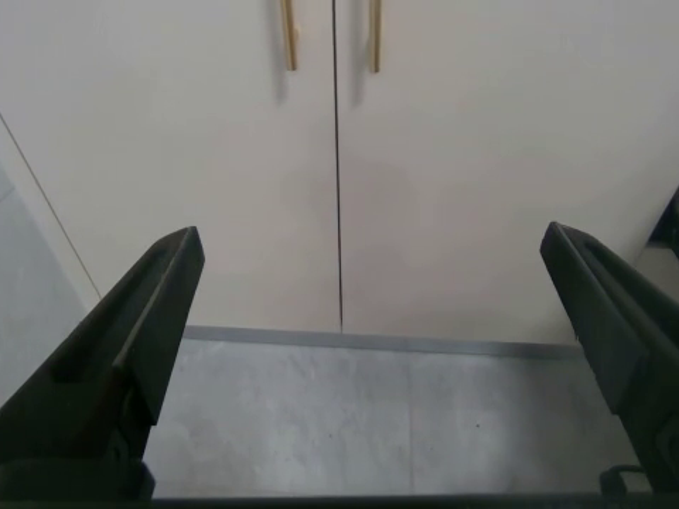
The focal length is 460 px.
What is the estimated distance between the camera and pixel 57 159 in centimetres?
57.3

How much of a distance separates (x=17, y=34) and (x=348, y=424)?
0.688 meters

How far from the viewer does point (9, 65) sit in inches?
19.62

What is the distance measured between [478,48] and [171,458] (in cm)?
72.6

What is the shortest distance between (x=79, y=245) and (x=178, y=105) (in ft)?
0.977

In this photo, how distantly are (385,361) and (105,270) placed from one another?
0.500 meters

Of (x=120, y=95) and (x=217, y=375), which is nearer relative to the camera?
(x=120, y=95)

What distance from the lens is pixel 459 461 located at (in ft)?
2.336

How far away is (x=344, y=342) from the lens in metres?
0.858

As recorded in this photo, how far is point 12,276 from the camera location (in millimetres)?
613

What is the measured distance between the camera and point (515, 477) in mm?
693

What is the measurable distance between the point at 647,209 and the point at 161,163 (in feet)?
2.010

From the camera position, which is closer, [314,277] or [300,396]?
[314,277]

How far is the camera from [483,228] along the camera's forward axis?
0.606m

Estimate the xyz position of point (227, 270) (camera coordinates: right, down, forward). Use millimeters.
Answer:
(-169, 25, 689)

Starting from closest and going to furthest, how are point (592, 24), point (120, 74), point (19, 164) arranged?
point (592, 24)
point (120, 74)
point (19, 164)

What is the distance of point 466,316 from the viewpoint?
0.727 meters

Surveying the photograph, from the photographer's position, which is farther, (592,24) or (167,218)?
(167,218)

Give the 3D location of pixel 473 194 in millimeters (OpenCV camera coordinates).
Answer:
(167, -75, 571)

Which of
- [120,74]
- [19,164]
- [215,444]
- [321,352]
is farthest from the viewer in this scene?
[321,352]

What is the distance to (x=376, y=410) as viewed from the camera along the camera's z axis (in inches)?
30.57

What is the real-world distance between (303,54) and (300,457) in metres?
0.588

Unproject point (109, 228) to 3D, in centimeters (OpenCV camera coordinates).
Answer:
(-32.5, -3.6, 64.4)
